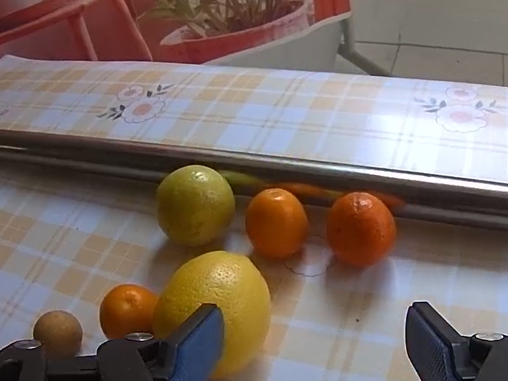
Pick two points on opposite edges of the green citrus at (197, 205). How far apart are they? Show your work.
Physical size ≈ 4.8 cm
Endpoints: (157, 219), (233, 193)
Size in the image = √((233 − 157)² + (219 − 193)²) = 80 px
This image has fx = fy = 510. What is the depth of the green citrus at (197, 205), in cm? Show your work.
Depth = focal length × physical size / size in the image = 510 × 4.8 / 80 = 30.6 cm
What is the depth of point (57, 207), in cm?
35.2
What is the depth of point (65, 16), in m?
0.857
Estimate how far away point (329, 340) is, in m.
0.256
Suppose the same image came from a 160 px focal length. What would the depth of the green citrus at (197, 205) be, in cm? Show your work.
Depth = focal length × physical size / size in the image = 160 × 4.8 / 80 = 9.6 cm
